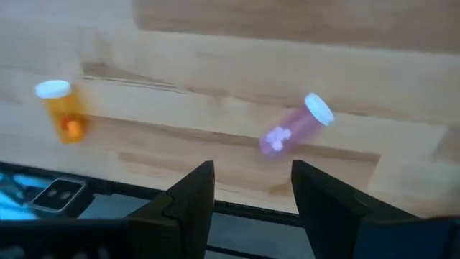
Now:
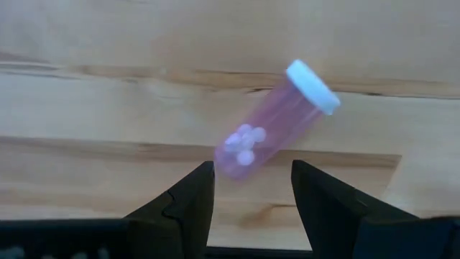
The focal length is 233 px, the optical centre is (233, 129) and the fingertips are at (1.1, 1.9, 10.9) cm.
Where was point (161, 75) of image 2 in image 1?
[233, 95]
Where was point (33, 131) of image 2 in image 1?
[155, 119]
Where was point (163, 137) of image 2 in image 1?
[229, 129]
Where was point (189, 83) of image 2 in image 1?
[249, 101]
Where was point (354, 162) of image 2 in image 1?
[348, 156]
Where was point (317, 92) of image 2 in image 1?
[321, 112]
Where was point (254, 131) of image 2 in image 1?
[284, 131]
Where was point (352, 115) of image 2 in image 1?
[346, 126]
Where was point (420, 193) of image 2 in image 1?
[396, 183]
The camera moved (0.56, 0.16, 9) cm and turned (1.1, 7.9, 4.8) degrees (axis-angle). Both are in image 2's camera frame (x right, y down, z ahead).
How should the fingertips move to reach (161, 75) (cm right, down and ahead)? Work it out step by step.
Match in image 1: (233, 95)
Lens distortion: small
With the camera's turn undone = (233, 95) rotated by (-1.1, -7.9, -4.8) degrees = (198, 101)
Disparity in x = 198 − 161 = 37 px
Pixels from centre = 198 − 233 = -35 px
Depth = (focal length × move right − pixels from centre × move ahead) / disparity = (233 × 0.56 − (-35) × 9) / 37 = (130.48 − (-315)) / 37 = 445.48 / 37 = 12.0 cm
Right of the camera = (x − centre x) × depth / focal length = (161 − 233) × 12.0 / 233 = -3.7 cm
Down from the camera = (y − centre y) × depth / focal length = (75 − 129) × 12.0 / 233 = -2.8 cm
From the fingertips = (right, down, depth) − fingertips = (-3.7, -2.8, 12.0) − (1.1, 1.9, 10.9) = (-4.8, -4.7, 1.1) cm
Between the fingers? no
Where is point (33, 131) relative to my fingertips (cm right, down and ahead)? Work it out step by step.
Match in image 1: (155, 119)
Lens distortion: small
With the camera's turn undone = (155, 119) rotated by (-1.1, -7.9, -4.8) degrees = (117, 131)
Disparity in x = 117 − 33 = 84 px
Pixels from centre = 117 − 233 = -116 px
Depth = (focal length × move right − pixels from centre × move ahead) / disparity = (233 × 0.56 − (-116) × 9) / 84 = (130.48 − (-1044)) / 84 = 1174.48 / 84 = 14.0 cm
Right of the camera ≈ -12.2 cm
Down from the camera ≈ 0.1 cm
From the fingertips = (right, down, depth) − fingertips = (-12.2, 0.1, 14.0) − (1.1, 1.9, 10.9) = (-13.3, -1.8, 3.1) cm
Between the fingers? no
